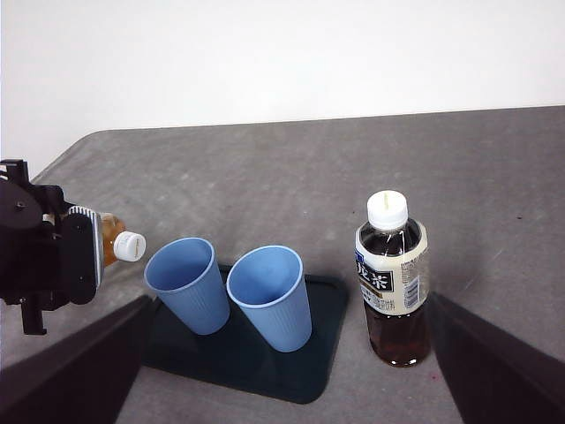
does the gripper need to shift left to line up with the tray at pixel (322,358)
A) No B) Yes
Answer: A) No
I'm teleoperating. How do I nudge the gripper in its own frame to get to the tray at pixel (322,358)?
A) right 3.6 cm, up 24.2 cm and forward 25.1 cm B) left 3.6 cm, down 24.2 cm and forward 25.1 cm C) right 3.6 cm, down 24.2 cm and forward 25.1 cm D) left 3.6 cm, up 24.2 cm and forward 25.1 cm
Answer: C) right 3.6 cm, down 24.2 cm and forward 25.1 cm
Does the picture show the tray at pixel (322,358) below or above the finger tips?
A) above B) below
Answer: B) below
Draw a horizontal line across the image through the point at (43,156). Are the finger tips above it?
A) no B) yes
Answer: A) no
